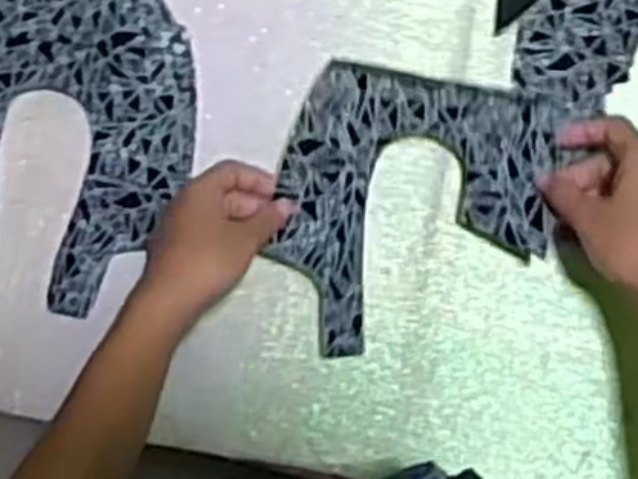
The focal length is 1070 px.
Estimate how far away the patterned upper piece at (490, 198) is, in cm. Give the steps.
Edge pixels: (353, 62), (353, 357)
Physical size ≈ 18.3 cm
Size in the image = 357 − 62 = 295 px
Distance from the camera = focal length × physical size / size in the image = 1070 × 18.3 / 295 = 66.4 cm
